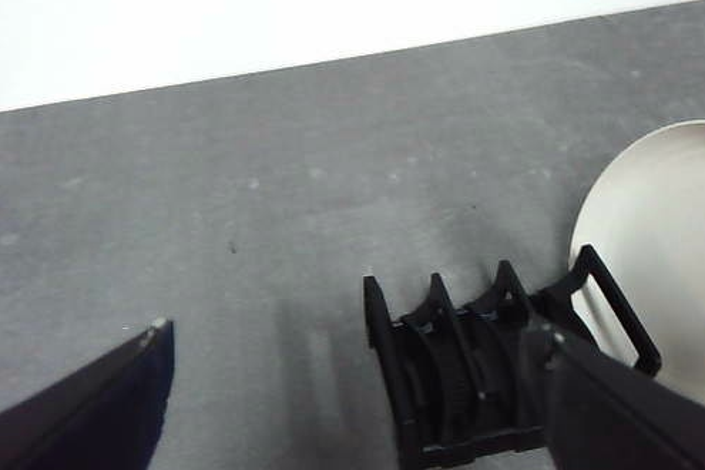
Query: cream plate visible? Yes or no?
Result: Yes.
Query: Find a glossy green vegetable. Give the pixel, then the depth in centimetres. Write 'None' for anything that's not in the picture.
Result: None
